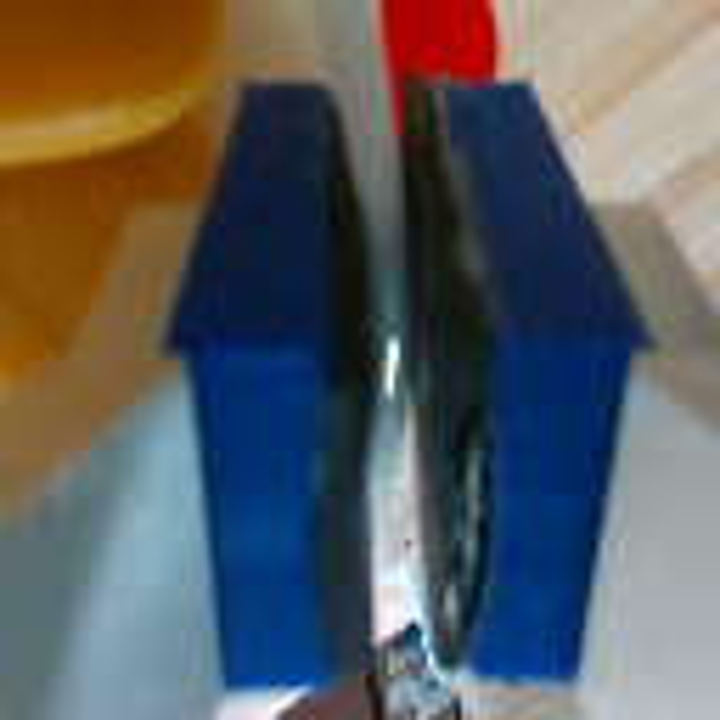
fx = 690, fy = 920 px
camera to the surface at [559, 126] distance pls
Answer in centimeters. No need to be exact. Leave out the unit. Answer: 42
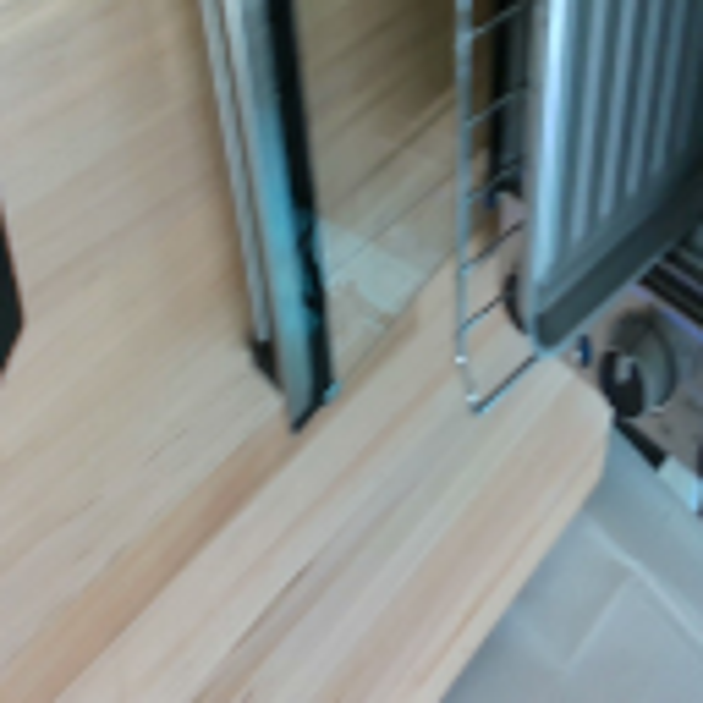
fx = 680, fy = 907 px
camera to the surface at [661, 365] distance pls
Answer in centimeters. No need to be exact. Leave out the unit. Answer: 37
